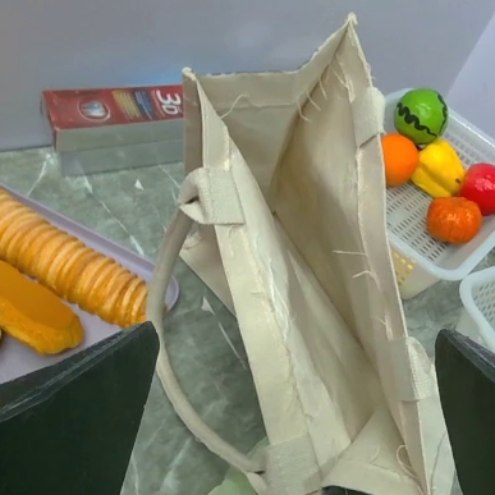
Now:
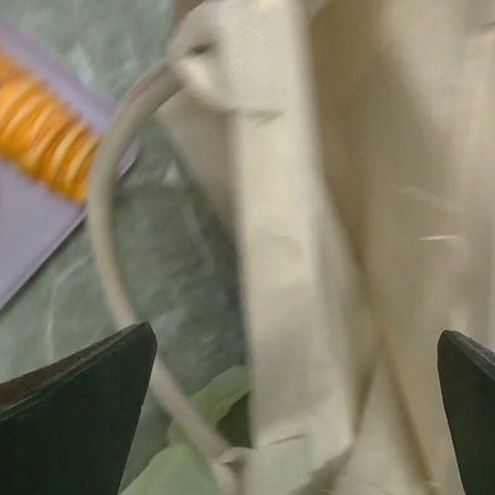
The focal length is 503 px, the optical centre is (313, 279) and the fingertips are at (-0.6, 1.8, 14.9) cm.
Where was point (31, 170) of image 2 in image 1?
[108, 316]
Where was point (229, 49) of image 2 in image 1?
[203, 193]
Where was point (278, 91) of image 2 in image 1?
[239, 211]
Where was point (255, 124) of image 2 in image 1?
[227, 232]
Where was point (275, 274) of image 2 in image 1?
[258, 318]
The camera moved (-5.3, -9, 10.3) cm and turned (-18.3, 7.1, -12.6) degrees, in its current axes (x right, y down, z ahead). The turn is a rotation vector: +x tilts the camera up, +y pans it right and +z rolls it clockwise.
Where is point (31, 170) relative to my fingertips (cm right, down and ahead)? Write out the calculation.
In image 1: (108, 316)
Lens distortion: small
With the camera's turn undone = (108, 316) rotated by (18.3, -7.1, 12.6) degrees = (35, 92)
Shift in y = 92 − 170 = -78 px
Pixels from centre = 92 − 279 = -187 px
Depth = (focal length × move down − pixels from centre × move ahead) / shift = (503 × (-9) − (-187) × 10.3) / (-78) = (-4527 − (-1926.1)) / (-78) = -2600.9 / (-78) = 33.3 cm
Right of the camera ≈ -18.9 cm
Down from the camera ≈ -7.3 cm
Offset = (right, down, depth) − fingertips = (-18.9, -7.3, 33.3) − (-0.6, 1.8, 14.9) = (-18.3, -9.1, 18.4) cm
If I closed now, would that point be between the fingertips? no
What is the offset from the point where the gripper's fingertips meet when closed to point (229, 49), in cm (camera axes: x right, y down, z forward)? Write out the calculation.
In image 1: (203, 193)
Lens distortion: small
With the camera's turn undone = (203, 193) rotated by (18.3, -7.1, 12.6) degrees = (162, -29)
Shift in y = -29 − 49 = -78 px
Pixels from centre = -29 − 279 = -308 px
Depth = (focal length × move down − pixels from centre × move ahead) / shift = (503 × (-9) − (-308) × 10.3) / (-78) = (-4527 − (-3172.4)) / (-78) = -1354.6 / (-78) = 17.4 cm
Right of the camera = (x − centre x) × depth / focal length = (229 − 313) × 17.4 / 503 = -2.9 cm
Down from the camera = (y − centre y) × depth / focal length = (49 − 279) × 17.4 / 503 = -8.0 cm
Offset = (right, down, depth) − fingertips = (-2.9, -8.0, 17.4) − (-0.6, 1.8, 14.9) = (-2.3, -9.8, 2.5) cm
If I closed now, would that point be between the fingertips? no
